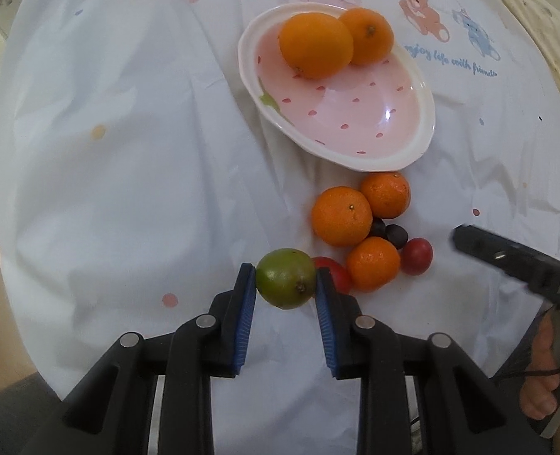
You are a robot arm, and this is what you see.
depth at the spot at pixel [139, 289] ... 5.7 inches
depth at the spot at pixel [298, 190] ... 7.5 inches
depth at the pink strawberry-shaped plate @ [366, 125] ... 8.4 inches
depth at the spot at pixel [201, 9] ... 6.7 inches
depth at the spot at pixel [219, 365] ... 2.6 inches
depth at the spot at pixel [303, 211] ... 7.5 inches
